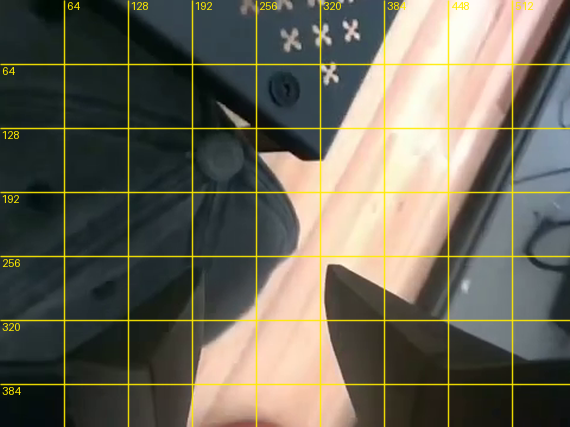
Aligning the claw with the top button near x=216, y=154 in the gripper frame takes 1.6 cm to the left and 2.8 cm up.
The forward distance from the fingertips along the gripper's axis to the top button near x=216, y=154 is 4.0 cm.
